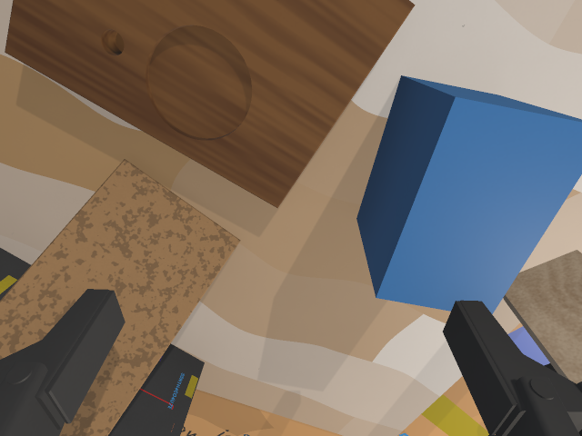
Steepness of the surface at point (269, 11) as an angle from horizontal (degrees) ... 0
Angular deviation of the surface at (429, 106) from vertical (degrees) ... 0
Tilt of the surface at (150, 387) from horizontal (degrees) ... 90
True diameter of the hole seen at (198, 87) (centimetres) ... 4
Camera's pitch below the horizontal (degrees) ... 62
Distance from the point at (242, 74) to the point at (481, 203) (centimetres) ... 9
